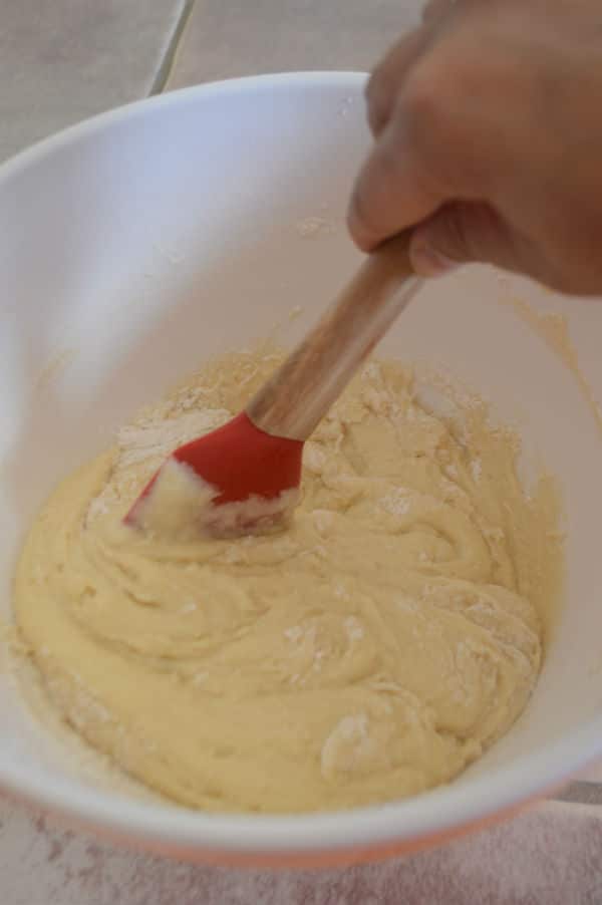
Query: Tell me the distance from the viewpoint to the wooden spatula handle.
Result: 44.0cm
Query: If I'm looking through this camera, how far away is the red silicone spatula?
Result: 46.6cm
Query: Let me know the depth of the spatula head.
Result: 48.9cm
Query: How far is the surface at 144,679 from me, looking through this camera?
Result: 45.5cm
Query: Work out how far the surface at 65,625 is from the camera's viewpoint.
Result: 46.9cm
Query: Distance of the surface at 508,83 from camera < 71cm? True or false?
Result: True
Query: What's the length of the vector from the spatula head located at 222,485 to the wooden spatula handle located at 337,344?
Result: 8.0cm
